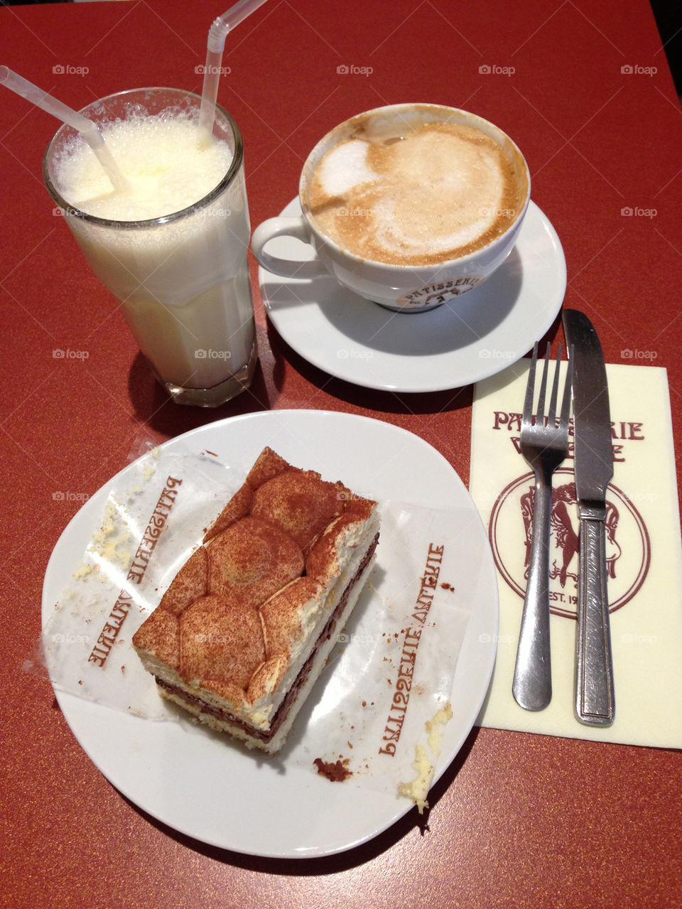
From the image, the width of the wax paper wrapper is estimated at 12.8cm.
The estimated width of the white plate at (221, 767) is 18.7cm.
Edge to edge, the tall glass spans 6.9cm.
